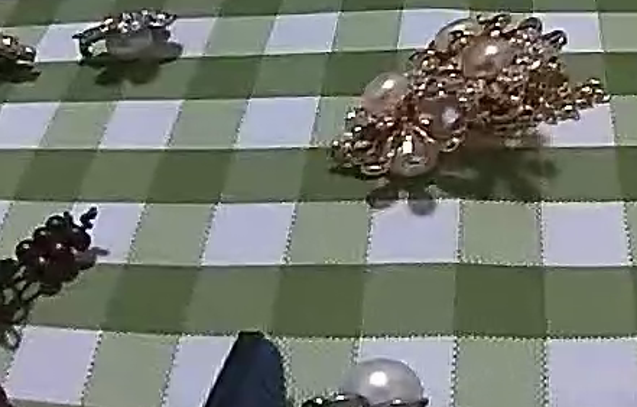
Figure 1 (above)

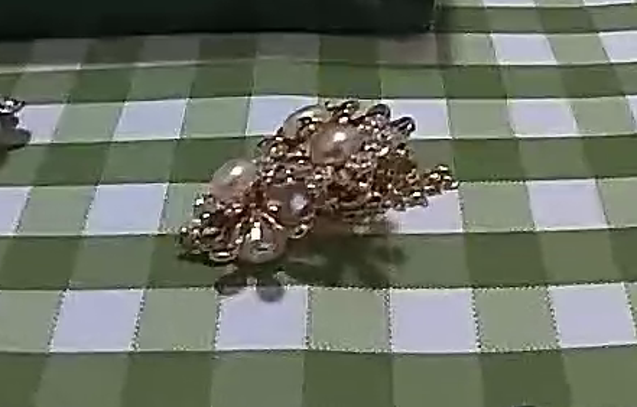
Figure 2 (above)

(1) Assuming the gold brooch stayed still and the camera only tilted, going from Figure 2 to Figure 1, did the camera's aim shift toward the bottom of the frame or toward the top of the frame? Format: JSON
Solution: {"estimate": "toward the bottom of the frame"}
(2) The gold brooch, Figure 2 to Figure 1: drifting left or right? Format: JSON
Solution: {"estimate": "right"}
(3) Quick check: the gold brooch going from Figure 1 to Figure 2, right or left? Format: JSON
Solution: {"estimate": "left"}
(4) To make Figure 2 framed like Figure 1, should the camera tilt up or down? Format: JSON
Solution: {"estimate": "down"}
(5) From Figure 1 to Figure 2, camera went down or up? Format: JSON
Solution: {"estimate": "up"}
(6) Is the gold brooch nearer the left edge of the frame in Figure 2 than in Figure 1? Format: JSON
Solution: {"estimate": "yes"}
